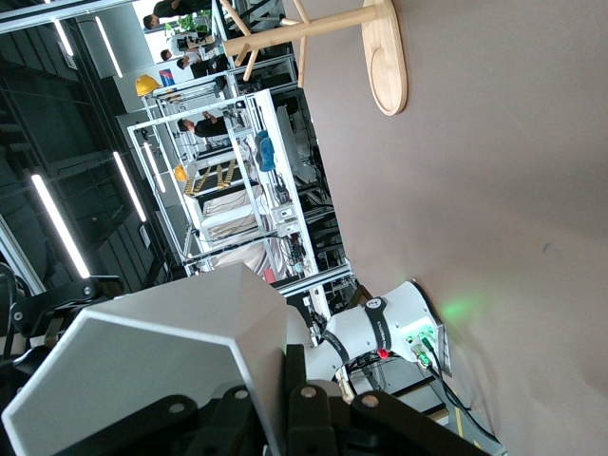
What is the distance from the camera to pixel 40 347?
0.23 m

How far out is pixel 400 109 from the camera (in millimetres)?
719

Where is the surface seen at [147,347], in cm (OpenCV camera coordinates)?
(-7.0, 5.2, 16.0)

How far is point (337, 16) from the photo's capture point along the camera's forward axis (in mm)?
657

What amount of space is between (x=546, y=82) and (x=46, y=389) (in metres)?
0.49

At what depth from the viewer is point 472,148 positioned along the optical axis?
21.63 inches

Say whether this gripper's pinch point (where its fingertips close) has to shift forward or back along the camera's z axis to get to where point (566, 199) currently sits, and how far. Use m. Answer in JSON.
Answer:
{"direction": "forward", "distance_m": 0.250}

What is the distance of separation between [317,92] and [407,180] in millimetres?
613

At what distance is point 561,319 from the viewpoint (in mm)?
481

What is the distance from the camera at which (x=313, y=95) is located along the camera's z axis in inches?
52.39

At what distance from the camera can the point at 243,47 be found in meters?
0.65

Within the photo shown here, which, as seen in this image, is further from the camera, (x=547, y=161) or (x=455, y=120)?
(x=455, y=120)

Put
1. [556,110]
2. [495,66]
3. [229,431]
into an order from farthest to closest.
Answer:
[495,66], [556,110], [229,431]

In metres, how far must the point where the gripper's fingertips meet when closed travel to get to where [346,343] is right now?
0.75

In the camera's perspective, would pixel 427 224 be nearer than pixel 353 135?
Yes

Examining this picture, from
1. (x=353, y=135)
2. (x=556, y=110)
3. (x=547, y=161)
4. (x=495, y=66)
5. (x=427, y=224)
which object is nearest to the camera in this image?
(x=556, y=110)

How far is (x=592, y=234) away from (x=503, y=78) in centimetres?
20.9

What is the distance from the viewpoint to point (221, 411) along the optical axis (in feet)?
0.35

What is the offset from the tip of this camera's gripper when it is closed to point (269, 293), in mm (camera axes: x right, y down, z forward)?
(-7, -29, 15)

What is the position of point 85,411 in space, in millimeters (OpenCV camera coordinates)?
(-79, 66, 131)

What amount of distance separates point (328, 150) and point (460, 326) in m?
0.82

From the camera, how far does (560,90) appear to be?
0.38 meters

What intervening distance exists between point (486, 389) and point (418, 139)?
20.89 inches

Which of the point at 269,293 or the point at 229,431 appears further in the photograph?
the point at 269,293

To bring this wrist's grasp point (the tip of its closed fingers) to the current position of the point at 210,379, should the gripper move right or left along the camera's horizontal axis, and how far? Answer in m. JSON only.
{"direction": "left", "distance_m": 0.036}

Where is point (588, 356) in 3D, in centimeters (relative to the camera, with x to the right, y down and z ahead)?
(35.3, 15.9, 45.6)

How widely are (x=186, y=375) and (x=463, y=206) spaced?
22.20 inches
